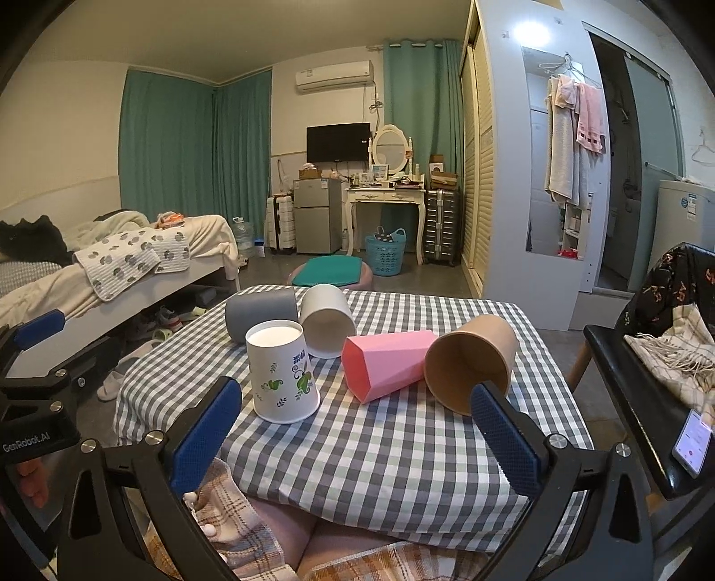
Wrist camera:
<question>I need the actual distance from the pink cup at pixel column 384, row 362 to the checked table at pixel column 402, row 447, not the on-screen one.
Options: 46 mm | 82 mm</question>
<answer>82 mm</answer>
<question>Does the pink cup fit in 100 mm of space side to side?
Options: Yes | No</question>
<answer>Yes</answer>
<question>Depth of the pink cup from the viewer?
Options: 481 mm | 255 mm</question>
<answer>255 mm</answer>
